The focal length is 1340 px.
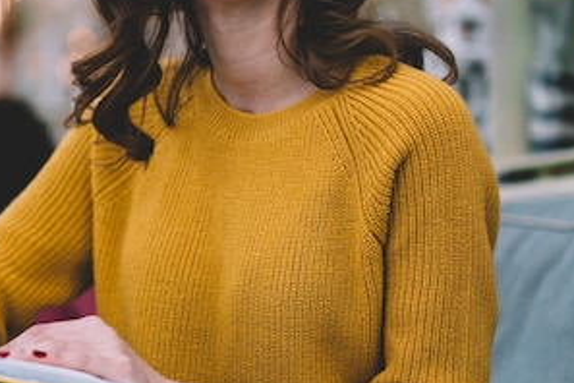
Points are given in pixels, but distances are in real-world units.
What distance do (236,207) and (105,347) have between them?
42cm

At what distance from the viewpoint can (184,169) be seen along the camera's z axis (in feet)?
5.07

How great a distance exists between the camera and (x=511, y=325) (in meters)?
2.09

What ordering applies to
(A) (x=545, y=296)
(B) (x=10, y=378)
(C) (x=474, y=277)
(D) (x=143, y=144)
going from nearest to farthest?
1. (B) (x=10, y=378)
2. (C) (x=474, y=277)
3. (D) (x=143, y=144)
4. (A) (x=545, y=296)

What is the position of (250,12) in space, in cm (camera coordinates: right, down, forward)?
(-4, -21, 159)

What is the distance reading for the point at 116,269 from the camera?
1.61m

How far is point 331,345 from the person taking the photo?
1.37 meters

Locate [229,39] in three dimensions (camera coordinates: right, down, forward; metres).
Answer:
(-0.07, -0.18, 1.58)

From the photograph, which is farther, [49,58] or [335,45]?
[49,58]

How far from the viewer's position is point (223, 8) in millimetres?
1589

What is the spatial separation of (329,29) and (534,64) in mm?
1360

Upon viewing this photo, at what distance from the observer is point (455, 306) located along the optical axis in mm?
1305

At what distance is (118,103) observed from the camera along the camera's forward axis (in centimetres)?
162

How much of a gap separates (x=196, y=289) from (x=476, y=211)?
316 mm

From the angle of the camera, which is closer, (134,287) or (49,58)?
(134,287)

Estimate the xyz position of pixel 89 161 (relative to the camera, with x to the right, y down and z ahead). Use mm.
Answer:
(-247, -37, 1663)

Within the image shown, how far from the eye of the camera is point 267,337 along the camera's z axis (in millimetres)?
1375

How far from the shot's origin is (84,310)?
2.17m

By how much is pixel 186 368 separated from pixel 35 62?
804 cm

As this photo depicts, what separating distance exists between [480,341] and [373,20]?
43cm

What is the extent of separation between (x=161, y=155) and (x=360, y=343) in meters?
0.37

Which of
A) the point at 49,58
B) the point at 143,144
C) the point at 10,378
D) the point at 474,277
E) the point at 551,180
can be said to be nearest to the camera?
the point at 10,378

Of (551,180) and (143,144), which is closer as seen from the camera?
(143,144)
